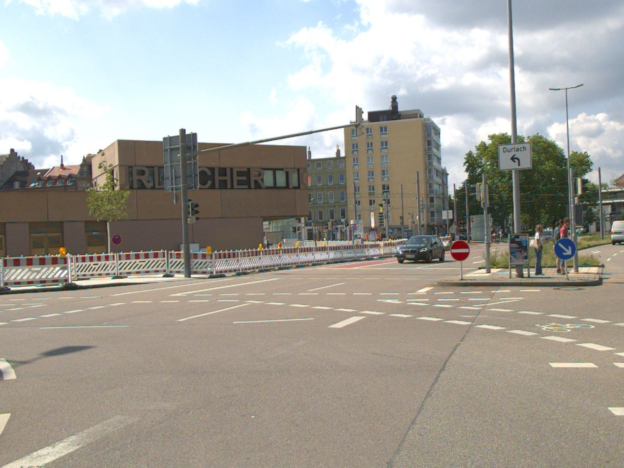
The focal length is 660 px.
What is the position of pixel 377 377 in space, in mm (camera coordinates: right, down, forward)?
(697, 1451, 6967)

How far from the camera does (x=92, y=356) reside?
8.56 m

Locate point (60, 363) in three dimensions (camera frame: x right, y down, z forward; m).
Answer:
(-3.11, 1.52, 8.25)

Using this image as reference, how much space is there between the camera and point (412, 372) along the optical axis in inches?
282

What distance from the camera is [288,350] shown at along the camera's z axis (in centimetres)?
876

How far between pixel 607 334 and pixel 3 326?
10.2 metres

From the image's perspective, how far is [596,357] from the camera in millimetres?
7832

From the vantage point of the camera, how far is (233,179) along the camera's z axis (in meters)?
44.0

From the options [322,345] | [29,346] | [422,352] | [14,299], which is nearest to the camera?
[422,352]

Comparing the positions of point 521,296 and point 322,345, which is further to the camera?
point 521,296

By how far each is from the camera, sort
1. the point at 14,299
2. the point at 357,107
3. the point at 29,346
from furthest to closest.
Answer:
the point at 357,107 → the point at 14,299 → the point at 29,346

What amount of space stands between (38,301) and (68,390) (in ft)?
39.0

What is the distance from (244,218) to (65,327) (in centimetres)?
3236

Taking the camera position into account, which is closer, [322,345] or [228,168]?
[322,345]

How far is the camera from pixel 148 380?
278 inches

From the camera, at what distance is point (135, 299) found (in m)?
16.9

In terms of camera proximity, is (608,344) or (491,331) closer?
(608,344)

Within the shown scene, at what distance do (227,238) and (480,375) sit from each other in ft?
122

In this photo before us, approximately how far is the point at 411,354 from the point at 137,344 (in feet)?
13.0

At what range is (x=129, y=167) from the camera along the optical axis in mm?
41000

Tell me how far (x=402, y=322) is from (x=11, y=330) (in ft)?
22.5

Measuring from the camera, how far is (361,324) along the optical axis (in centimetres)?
1136

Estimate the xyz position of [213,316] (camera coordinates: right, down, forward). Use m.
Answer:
(-1.89, 1.52, 12.72)
